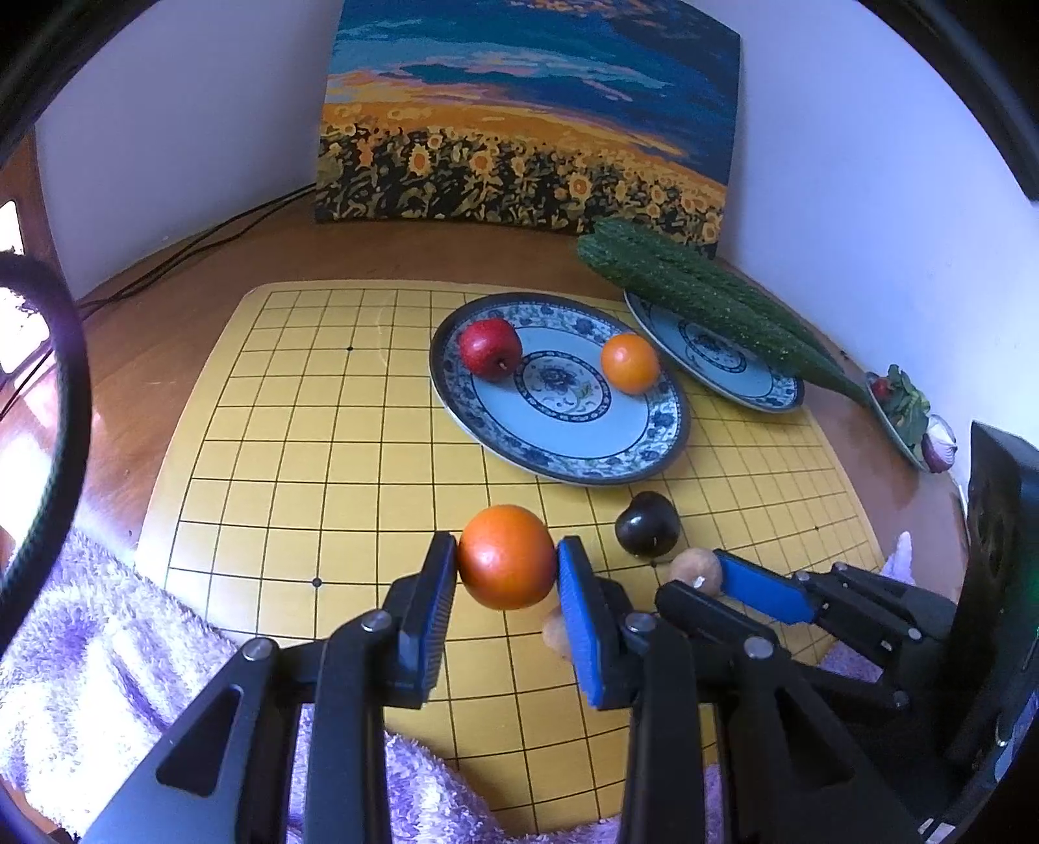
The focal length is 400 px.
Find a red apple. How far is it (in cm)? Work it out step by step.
Location: (488, 347)
Endpoints: (476, 321), (504, 376)
Span in the image = √((504 − 476)² + (376 − 321)²) = 62 px
True span ≈ 3.1 cm
Depth = focal length × true span / span in the image = 400 × 3.1 / 62 = 20.0 cm
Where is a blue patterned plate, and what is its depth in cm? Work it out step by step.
Location: (553, 420)
Endpoints: (435, 334), (685, 443)
Span in the image = √((685 − 435)² + (443 − 334)²) = 273 px
True span ≈ 14.6 cm
Depth = focal length × true span / span in the image = 400 × 14.6 / 273 = 21.4 cm
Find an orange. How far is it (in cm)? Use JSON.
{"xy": [506, 549], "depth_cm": 11.1}
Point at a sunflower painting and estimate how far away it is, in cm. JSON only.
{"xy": [557, 115], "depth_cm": 31.3}
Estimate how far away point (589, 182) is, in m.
0.363
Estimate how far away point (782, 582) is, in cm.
12.6
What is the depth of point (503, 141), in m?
0.322
